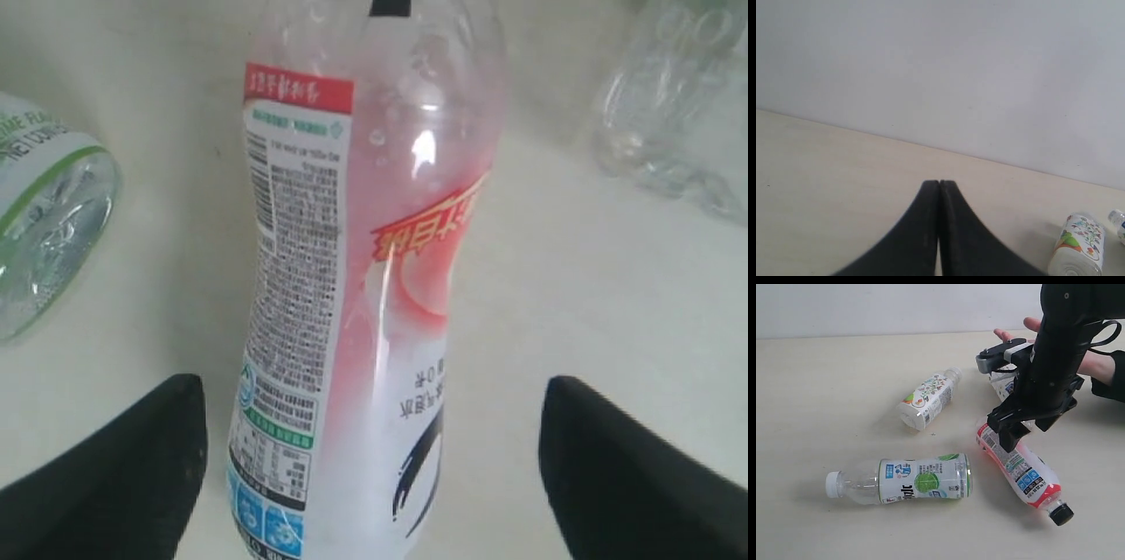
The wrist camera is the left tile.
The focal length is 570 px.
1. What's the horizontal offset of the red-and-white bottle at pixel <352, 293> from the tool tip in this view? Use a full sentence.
The horizontal offset in the image from the tool tip to the red-and-white bottle at pixel <352, 293> is 0.6 centimetres to the left.
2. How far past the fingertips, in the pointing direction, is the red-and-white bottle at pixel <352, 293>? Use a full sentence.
The red-and-white bottle at pixel <352, 293> lies ahead of the gripper tips, along the gripper axis, by 2.5 centimetres.
